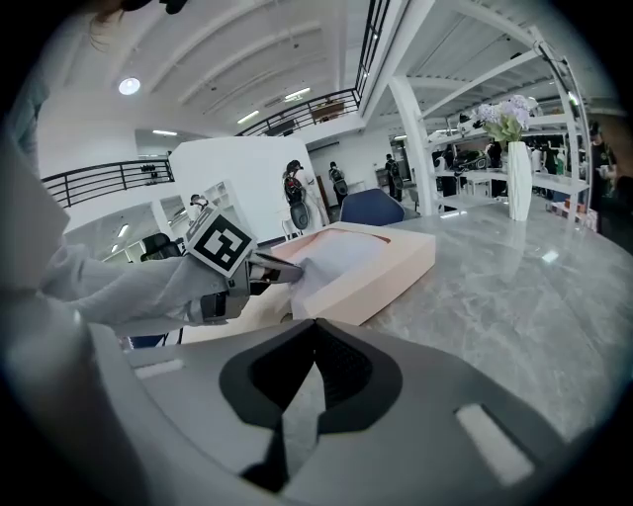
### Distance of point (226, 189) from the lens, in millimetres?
3023 millimetres

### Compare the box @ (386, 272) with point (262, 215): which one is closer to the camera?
the box @ (386, 272)

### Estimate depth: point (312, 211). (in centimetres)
235.6 centimetres

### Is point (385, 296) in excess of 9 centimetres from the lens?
yes

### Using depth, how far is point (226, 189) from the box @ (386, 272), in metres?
3.862 metres

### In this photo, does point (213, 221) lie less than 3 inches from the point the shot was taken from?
no

